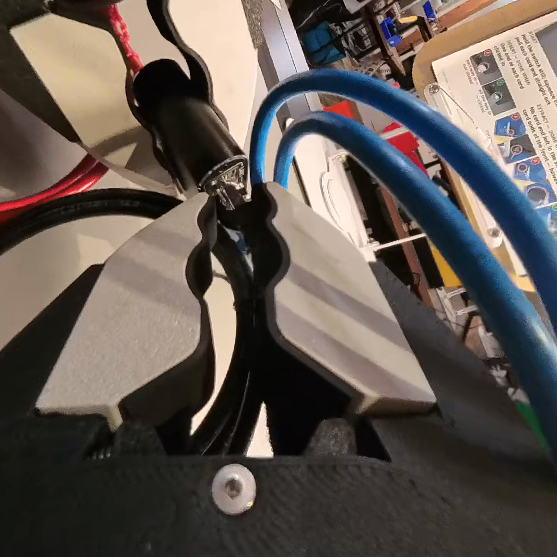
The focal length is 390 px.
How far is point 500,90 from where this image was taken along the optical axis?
46.5 cm

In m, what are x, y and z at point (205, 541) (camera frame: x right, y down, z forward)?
(-0.009, 0.030, 0.050)

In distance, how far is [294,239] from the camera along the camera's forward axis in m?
0.103

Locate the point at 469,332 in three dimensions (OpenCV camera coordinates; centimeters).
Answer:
(86.3, 21.9, 194.8)

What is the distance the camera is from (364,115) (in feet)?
5.492

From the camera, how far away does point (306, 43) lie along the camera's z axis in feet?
12.074

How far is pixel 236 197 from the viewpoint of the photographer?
13.3 centimetres

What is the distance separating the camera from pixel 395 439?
0.216 ft

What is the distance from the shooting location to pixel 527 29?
0.452m

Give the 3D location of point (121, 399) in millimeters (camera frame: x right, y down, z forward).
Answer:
(-27, 19, 66)

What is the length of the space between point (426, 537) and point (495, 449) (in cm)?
2.0

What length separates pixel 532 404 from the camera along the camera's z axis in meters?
0.069

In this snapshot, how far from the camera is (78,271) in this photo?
189 mm
